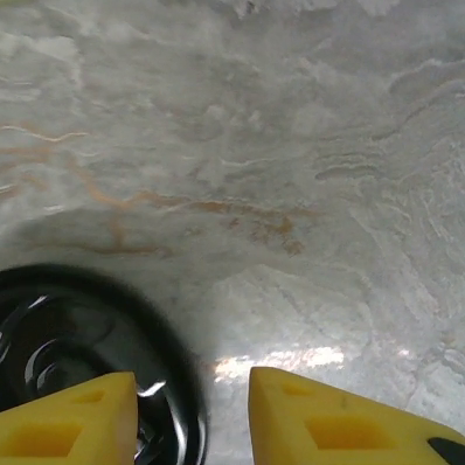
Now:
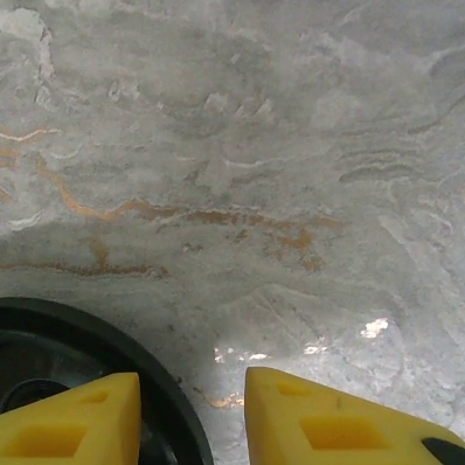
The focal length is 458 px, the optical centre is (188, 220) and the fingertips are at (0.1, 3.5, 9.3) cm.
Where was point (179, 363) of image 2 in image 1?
[180, 332]
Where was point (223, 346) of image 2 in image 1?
[218, 317]
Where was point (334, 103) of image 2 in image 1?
[311, 114]
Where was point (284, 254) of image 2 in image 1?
[269, 238]
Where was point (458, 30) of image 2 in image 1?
[412, 56]
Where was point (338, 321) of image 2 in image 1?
[315, 298]
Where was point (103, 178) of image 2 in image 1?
[121, 173]
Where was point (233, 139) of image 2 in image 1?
[227, 142]
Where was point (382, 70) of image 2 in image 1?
[350, 88]
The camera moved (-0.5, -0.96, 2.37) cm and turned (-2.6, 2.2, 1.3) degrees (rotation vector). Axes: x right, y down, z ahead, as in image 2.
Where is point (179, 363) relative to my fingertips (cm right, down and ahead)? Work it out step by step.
In image 1: (180, 332)
Lens distortion: small
Corrected for the turn = (180, 332) rotated by (2.6, -2.2, -1.3) degrees = (165, 311)
Shift in y = 311 - 363 = -52 px
Pixels from centre = 311 - 220 = 91 px
Depth = (focal length × move down - pixels from centre × move ahead) / shift = (458 × (-0.96) - 91 × 2.37) / (-52) = (-439.68 - 215.67) / (-52) = -655.35 / (-52) = 12.6 cm
Right of the camera = (x - centre x) × depth / focal length = (179 - 188) × 12.6 / 458 = -0.2 cm
Down from the camera = (y - centre y) × depth / focal length = (363 - 220) × 12.6 / 458 = 3.9 cm
Offset = (right, down, depth) - fingertips = (-0.2, 3.9, 12.6) - (0.1, 3.5, 9.3) = (-0.3, 0.4, 3.3) cm
Is that point where the fingertips would close? no
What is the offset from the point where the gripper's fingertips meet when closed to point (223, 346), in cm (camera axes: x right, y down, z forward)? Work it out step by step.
In image 1: (218, 317)
Lens distortion: small
Corrected for the turn = (218, 317) rotated by (2.6, -2.2, -1.3) degrees = (202, 295)
Shift in y = 295 - 346 = -51 px
Pixels from centre = 295 - 220 = 75 px
Depth = (focal length × move down - pixels from centre × move ahead) / shift = (458 × (-0.96) - 75 × 2.37) / (-51) = (-439.68 - 177.75) / (-51) = -617.43 / (-51) = 12.1 cm
Right of the camera = (x - centre x) × depth / focal length = (223 - 188) × 12.1 / 458 = 0.9 cm
Down from the camera = (y - centre y) × depth / focal length = (346 - 220) × 12.1 / 458 = 3.3 cm
Offset = (right, down, depth) - fingertips = (0.9, 3.3, 12.1) - (0.1, 3.5, 9.3) = (0.8, -0.2, 2.8) cm
Is that point where the fingertips would close? no
